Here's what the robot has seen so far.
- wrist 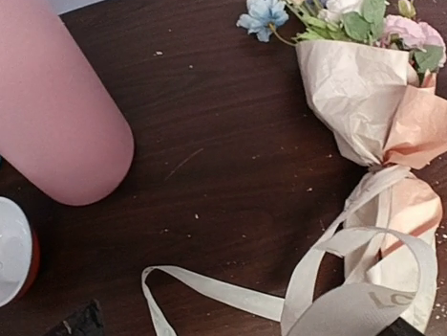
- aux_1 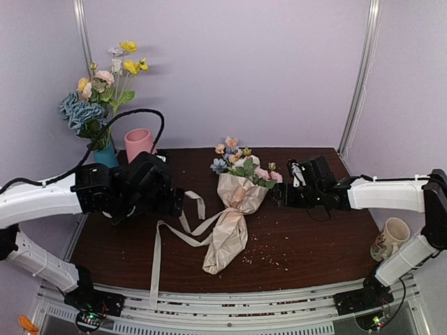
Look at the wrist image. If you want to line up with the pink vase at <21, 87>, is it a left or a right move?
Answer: left
